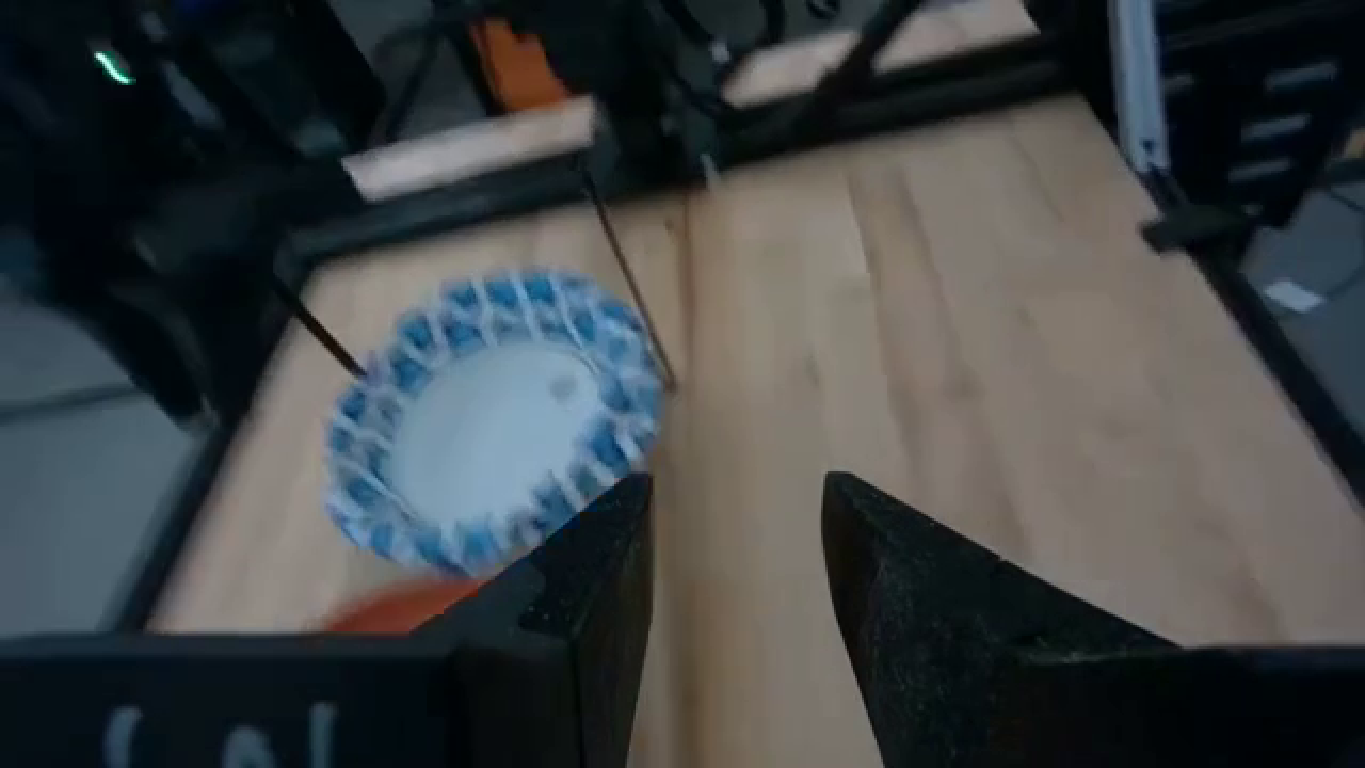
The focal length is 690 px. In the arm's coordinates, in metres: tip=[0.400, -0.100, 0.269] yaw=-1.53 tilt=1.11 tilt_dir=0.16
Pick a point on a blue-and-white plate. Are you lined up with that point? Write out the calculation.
Blue-and-white plate: pixel (495, 423)
Going straight down, the gripper lands: below the picture
Gap right in the picture ≈ -0.176 m
Gap up in the picture ≈ 0.205 m
Picture right, in the arm's axes = (cos(yaw), sin(yaw)) = (cos(-1.53), sin(-1.53)) = (0.041, -0.999)
Picture up, in the arm's axes = (-sin(yaw), cos(yaw)) = (0.999, 0.041)
Move = gap right × picture right + gap up × picture up = -0.176 × (0.041, -0.999) + 0.205 × (0.999, 0.041) = (0.198, 0.184) m
Goal = tip + move = (0.400, -0.100) + (0.198, 0.184) = (0.598, 0.084) m
Length of the move = √(0.198² + 0.184²) = 0.270 m
Lined up (within 0.02 m)? 0.270 ≥ 0.02, so no
